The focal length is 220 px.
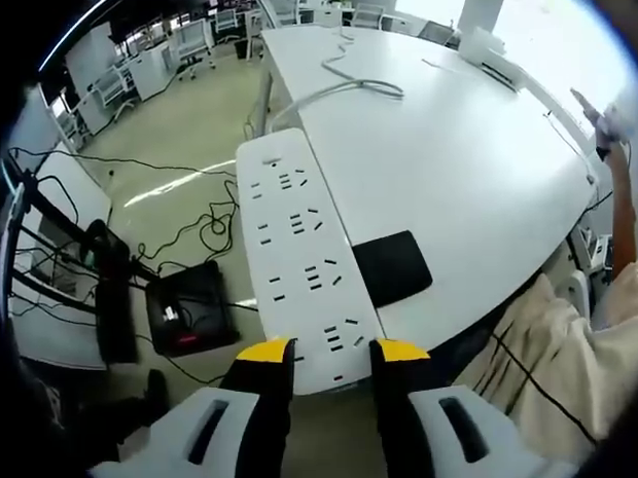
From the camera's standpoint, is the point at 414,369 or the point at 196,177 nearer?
the point at 414,369

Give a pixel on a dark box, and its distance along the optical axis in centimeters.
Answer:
(189, 315), 75.9 centimeters

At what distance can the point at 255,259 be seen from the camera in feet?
0.492

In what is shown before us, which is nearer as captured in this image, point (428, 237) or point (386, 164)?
point (428, 237)

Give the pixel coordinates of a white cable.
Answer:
(319,95)

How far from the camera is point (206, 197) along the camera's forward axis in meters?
1.085

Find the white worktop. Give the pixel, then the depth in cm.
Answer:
(469, 189), 19.9 cm

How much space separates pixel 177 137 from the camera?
4.488 feet

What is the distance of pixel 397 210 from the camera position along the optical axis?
18.2cm

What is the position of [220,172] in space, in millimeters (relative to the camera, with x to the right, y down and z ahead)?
(-596, -402, 1166)

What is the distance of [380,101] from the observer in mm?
269

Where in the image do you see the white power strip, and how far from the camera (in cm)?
(302,262), 14.7 cm

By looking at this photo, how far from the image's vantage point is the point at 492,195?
198 mm

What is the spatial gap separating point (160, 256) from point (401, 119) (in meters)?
1.215

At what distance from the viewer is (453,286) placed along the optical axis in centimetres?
15.2

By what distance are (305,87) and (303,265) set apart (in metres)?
0.289

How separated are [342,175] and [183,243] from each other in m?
1.062

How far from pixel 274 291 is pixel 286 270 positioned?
16 mm

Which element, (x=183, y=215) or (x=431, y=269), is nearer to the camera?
(x=431, y=269)

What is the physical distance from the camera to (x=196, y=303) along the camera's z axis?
785 millimetres

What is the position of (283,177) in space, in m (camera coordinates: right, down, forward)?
(-0.031, -0.053, 0.178)
